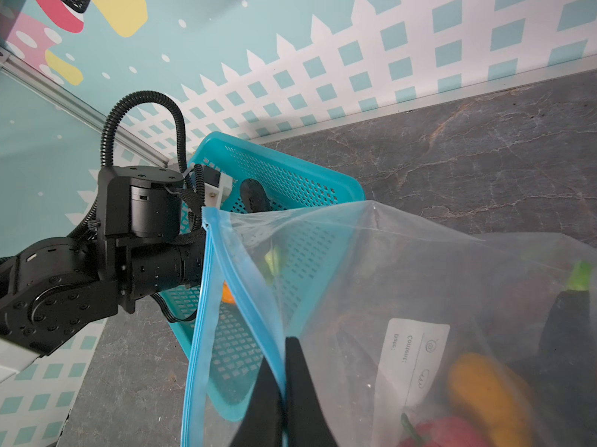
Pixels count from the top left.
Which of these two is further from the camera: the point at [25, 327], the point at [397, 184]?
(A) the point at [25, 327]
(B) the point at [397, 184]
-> B
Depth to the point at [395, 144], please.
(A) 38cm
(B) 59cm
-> A
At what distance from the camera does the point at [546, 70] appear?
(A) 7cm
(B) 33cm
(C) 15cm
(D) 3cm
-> B
